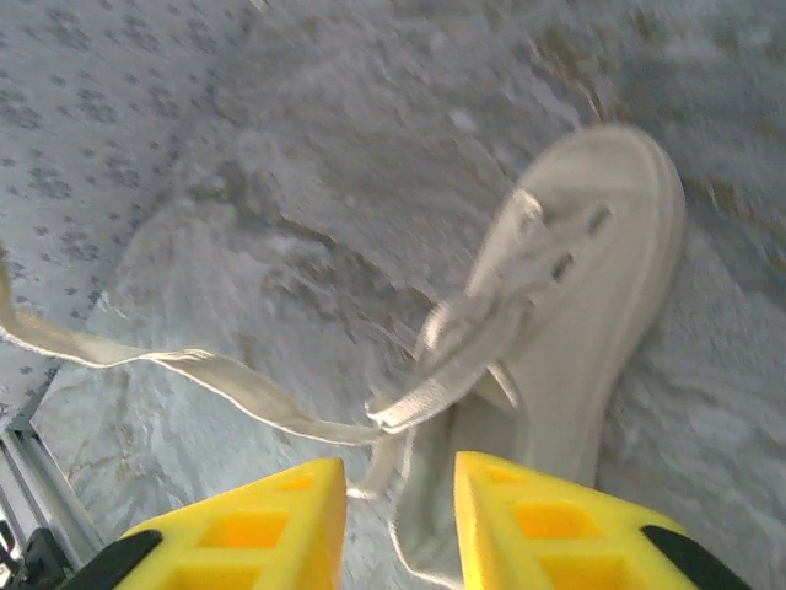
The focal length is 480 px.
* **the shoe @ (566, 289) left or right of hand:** right
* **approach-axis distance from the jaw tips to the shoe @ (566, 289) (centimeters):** 12.6
